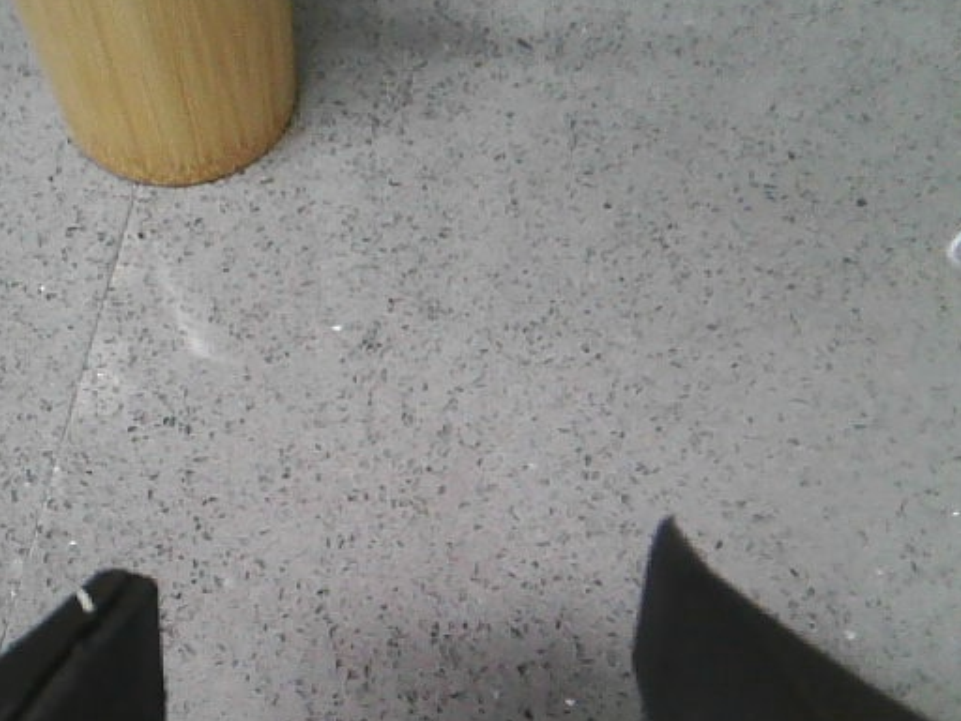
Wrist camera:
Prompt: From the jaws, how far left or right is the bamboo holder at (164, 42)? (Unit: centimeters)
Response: 6.2 centimetres left

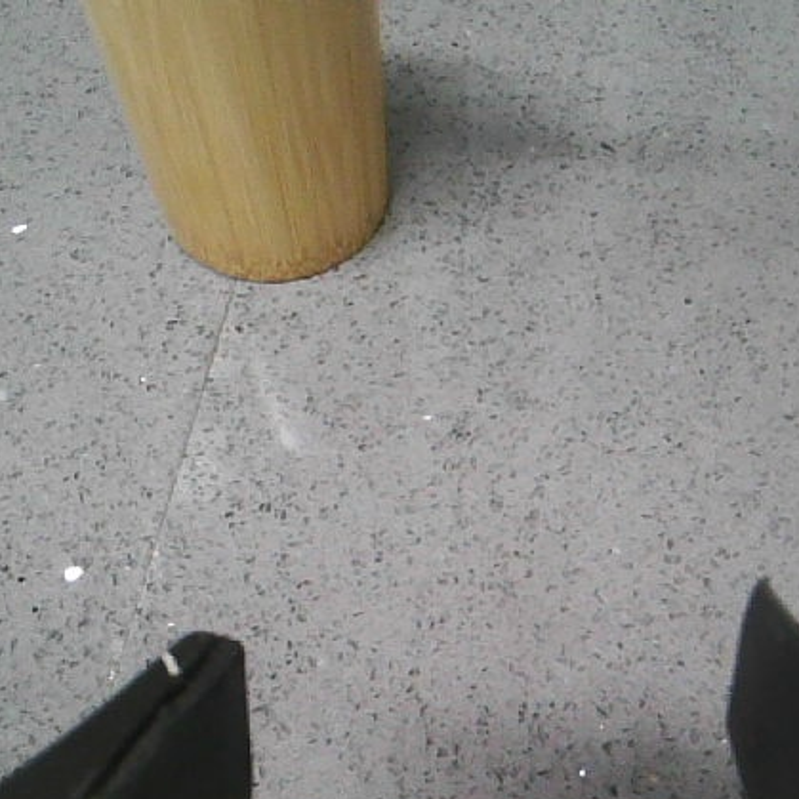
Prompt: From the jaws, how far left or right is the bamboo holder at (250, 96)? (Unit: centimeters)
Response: 6.2 centimetres left

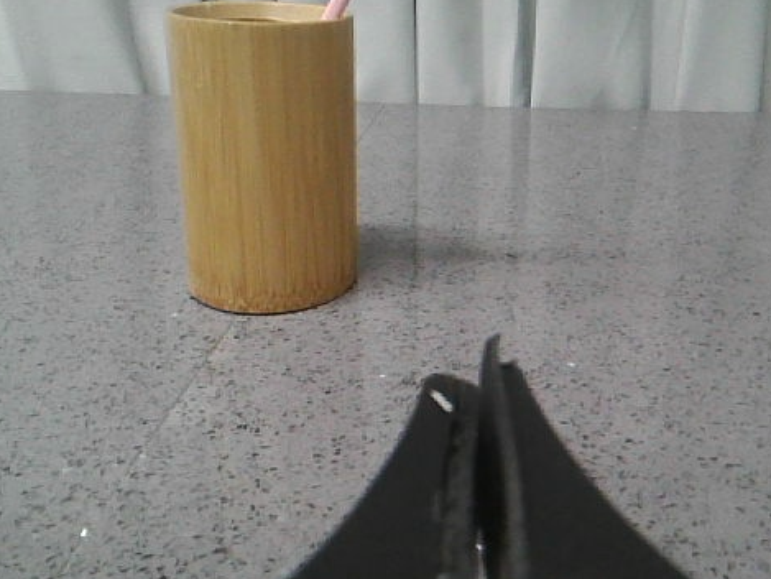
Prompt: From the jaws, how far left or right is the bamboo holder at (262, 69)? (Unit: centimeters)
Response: 8.5 centimetres left

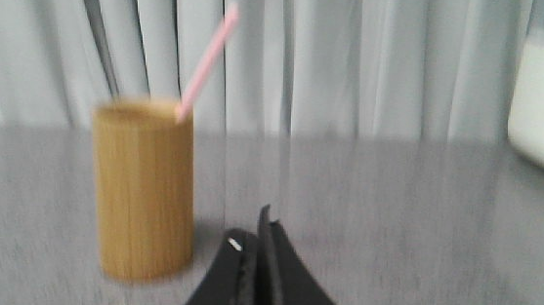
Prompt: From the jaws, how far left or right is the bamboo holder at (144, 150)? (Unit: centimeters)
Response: 8.2 centimetres left

